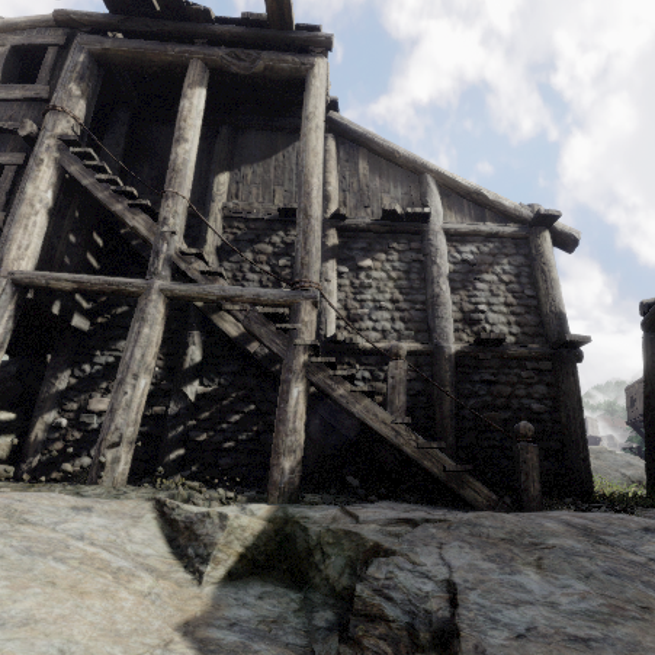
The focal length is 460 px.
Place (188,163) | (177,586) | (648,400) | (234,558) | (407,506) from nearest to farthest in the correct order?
(177,586)
(234,558)
(407,506)
(188,163)
(648,400)

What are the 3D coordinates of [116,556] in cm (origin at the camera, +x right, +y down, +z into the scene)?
(-177, 196, 403)

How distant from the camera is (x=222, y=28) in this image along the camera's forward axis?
9.24 meters

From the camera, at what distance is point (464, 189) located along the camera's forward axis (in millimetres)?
10613

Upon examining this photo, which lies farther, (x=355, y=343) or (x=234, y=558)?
(x=355, y=343)

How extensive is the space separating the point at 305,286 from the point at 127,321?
4375mm

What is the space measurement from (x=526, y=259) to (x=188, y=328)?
24.1 ft

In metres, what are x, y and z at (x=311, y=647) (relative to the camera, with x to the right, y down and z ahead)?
(-0.12, 2.64, 3.76)

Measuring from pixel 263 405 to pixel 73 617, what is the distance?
18.8ft

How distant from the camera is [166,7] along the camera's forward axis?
9.04 meters

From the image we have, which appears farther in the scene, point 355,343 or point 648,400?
point 648,400

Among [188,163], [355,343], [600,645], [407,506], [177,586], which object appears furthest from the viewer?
[355,343]

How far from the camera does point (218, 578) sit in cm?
422

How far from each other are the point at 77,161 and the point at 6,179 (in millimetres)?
1217

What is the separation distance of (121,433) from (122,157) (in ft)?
22.8

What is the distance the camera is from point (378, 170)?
11009mm

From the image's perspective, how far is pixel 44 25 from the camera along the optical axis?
9.82m

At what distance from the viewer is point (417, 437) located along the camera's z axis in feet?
21.2

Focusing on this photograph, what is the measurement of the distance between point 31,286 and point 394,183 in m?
7.48

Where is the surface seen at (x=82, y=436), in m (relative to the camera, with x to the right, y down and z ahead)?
(-4.45, 2.01, 8.80)

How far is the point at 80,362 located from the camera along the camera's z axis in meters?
9.34

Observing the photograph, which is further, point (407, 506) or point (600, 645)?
point (407, 506)

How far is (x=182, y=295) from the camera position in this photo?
7.38 meters
